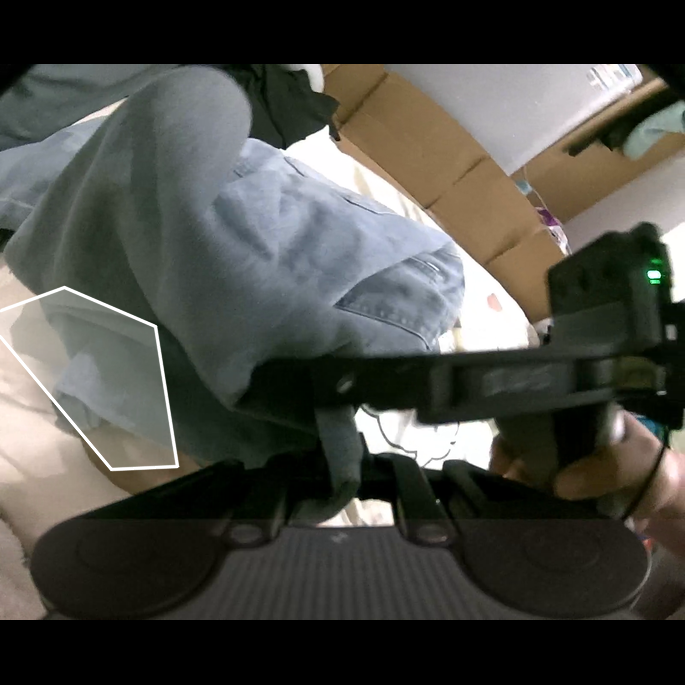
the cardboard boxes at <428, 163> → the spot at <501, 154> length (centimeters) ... 19.5
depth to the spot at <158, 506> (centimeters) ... 6.1
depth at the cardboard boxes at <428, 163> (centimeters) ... 60.0
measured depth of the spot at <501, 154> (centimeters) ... 56.9
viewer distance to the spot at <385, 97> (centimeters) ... 51.0
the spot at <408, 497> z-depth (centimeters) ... 7.2
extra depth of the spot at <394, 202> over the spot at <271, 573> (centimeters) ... 50.7
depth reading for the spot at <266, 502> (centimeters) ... 6.9
